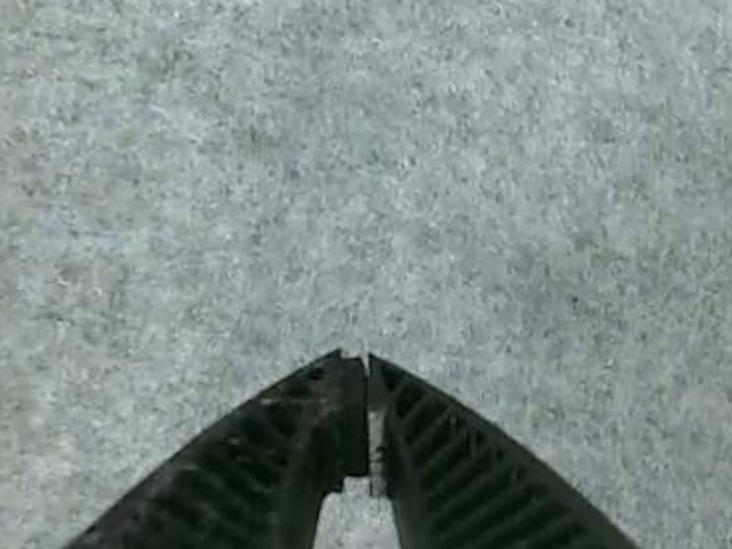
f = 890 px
Q1. What's the depth of pixel (248, 426) in this frame in millimeters? Roughly is fine. Spell it out.
A1. One hundred eighteen millimetres.

Q2. Tell me the distance between the camera and pixel (553, 227). Report lengths in millimeters. Roughly is fine. Spell it out.
A2. Two hundred fifty-nine millimetres.

Q3. Taking depth into account, what's the distance between pixel (449, 205) and pixel (323, 278) in millimeters? Roughly is fine. Spell it out.
A3. Forty-two millimetres.

Q4. Tell me how far into the scene pixel (449, 205) sits, measured from the camera. Report lengths in millimeters. Roughly is fine. Spell it out.
A4. Two hundred fifty-three millimetres.

